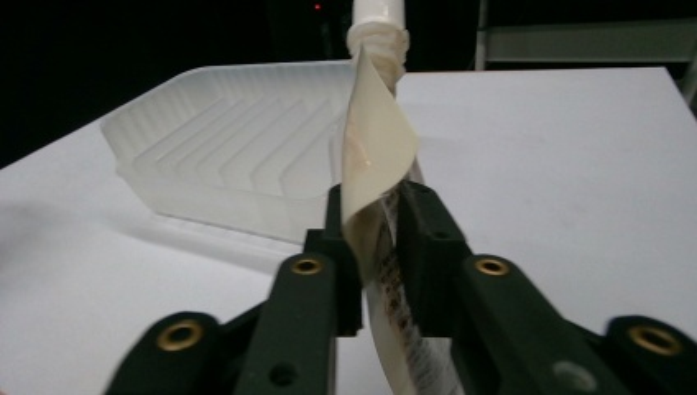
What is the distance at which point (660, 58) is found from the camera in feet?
4.733

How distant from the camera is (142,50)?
1268 millimetres

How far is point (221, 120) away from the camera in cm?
33.3

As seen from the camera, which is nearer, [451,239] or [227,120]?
[451,239]

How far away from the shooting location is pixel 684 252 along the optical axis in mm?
211

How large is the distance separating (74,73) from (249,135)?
3.817 ft

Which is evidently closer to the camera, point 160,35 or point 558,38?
point 160,35

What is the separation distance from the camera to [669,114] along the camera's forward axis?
32.5 centimetres

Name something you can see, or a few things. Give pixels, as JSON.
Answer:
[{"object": "spouted pouch", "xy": [378, 155]}]

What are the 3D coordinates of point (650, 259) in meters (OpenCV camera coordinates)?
(0.180, 0.037, 0.211)

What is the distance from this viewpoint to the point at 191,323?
6.0 cm

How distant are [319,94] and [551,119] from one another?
0.230m

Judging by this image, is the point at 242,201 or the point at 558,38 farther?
the point at 558,38

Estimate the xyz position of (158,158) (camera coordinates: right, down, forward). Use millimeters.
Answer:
(-157, -32, 295)

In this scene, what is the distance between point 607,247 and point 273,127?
0.843 ft

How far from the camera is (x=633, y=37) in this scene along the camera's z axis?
1432mm

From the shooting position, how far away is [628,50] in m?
1.464

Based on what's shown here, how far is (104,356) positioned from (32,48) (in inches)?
47.33
